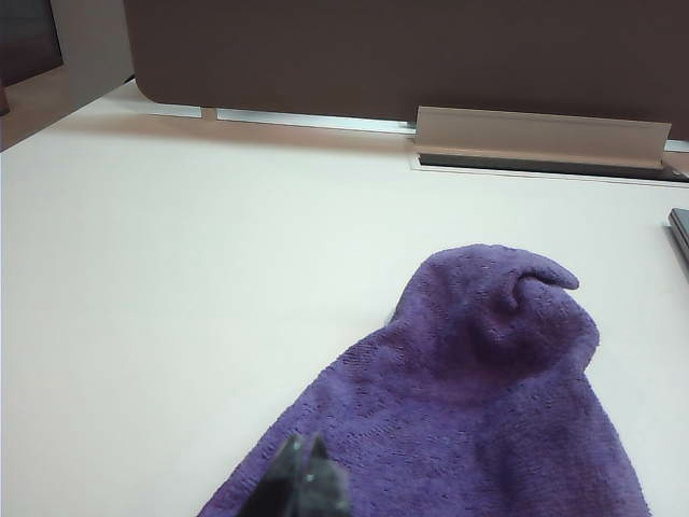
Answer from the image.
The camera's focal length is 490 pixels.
> Horizontally speaking, is the purple rag right of the tool tip?
yep
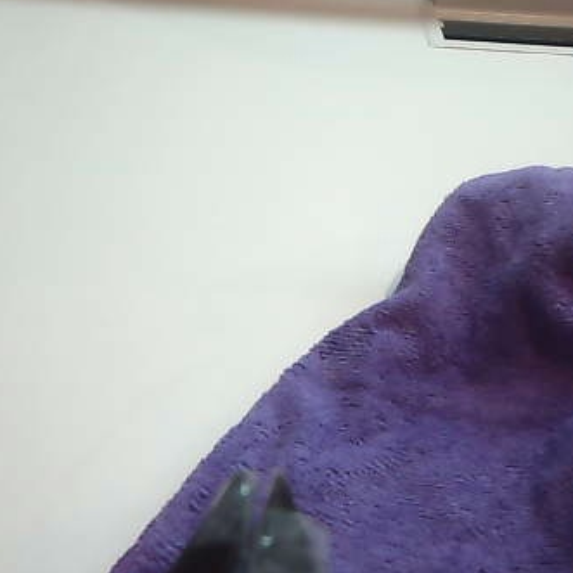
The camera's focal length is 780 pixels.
> Horizontally speaking, is the purple rag right of the tool tip?
yep
